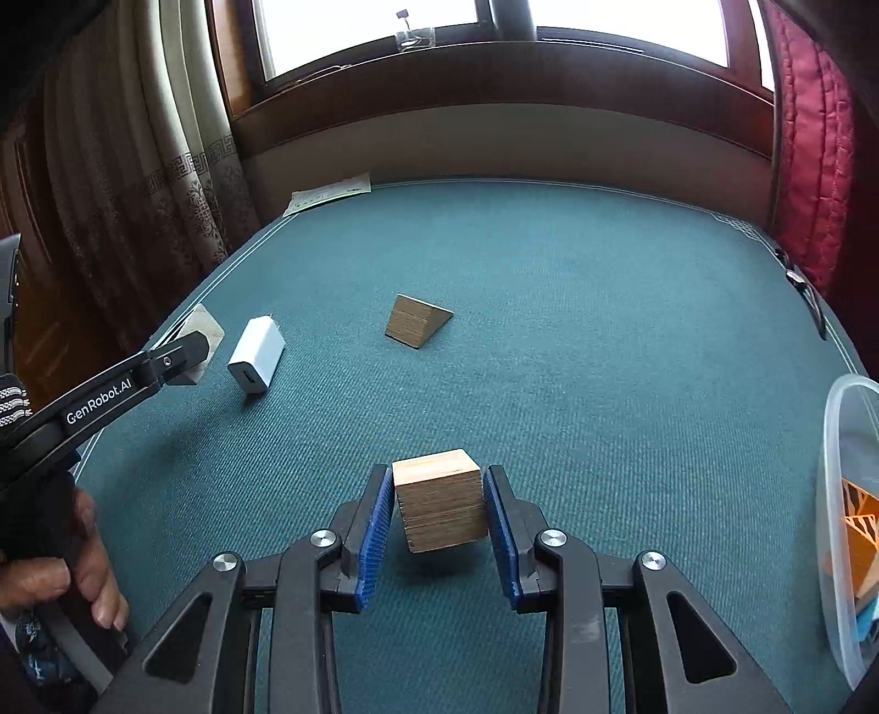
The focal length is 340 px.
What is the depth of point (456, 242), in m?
0.292
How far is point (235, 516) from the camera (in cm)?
14.3
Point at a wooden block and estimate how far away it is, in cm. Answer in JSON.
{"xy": [413, 321], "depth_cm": 20.6}
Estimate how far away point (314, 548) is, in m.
0.070
